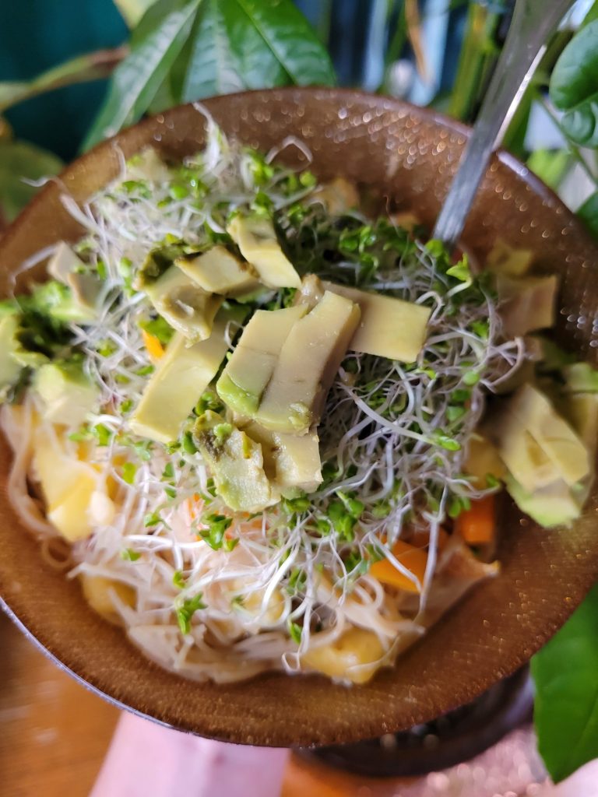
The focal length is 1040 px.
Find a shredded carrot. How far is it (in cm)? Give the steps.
Pixel: (477, 522)
Edge pixels: (467, 542), (491, 495)
Size in the image = sqrt((491 - 467)**2 + (542 - 495)**2) = 53 px
Physical size ~ 1.5 cm
Depth = focal length * physical size / size in the image = 1040 * 1.5 / 53 = 29.4 cm
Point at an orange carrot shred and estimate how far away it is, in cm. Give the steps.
Pixel: (406, 561)
Edge pixels: (374, 577), (427, 555)
Size in the image = sqrt((427 - 374)**2 + (577 - 555)**2) = 57 px
Physical size ~ 1.5 cm
Depth = focal length * physical size / size in the image = 1040 * 1.5 / 57 = 27.4 cm
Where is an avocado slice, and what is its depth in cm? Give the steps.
Pixel: (308, 366)
Edge pixels: (275, 431), (343, 297)
Size in the image = sqrt((343 - 275)**2 + (431 - 297)**2) = 150 px
Physical size ~ 3.6 cm
Depth = focal length * physical size / size in the image = 1040 * 3.6 / 150 = 25.0 cm
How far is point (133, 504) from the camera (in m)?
0.293
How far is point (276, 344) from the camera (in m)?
0.253
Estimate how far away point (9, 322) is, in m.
0.291
